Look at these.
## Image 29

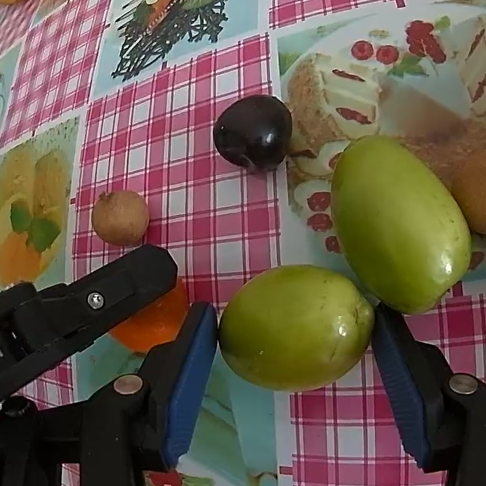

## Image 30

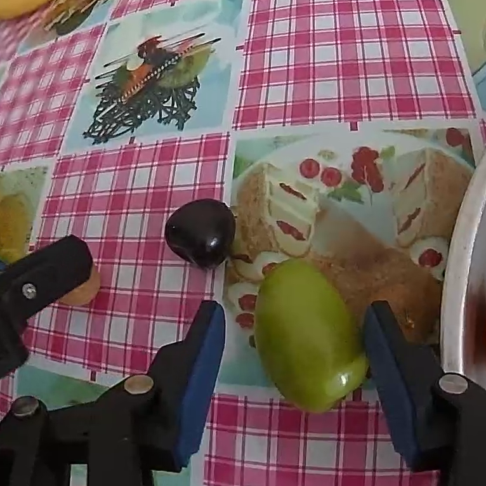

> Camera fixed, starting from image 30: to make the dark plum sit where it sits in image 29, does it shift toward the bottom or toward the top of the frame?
toward the top
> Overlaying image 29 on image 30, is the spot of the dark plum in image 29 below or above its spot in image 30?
above
